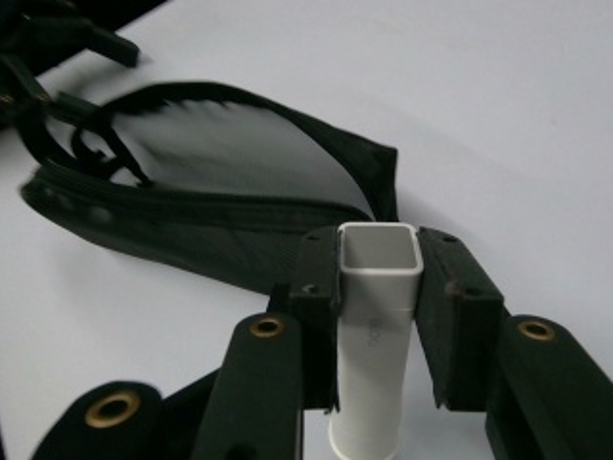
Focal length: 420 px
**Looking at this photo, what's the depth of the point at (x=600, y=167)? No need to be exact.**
8 in

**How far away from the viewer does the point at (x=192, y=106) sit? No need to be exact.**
9 in

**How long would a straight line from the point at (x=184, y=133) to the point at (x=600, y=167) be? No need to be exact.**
9 in

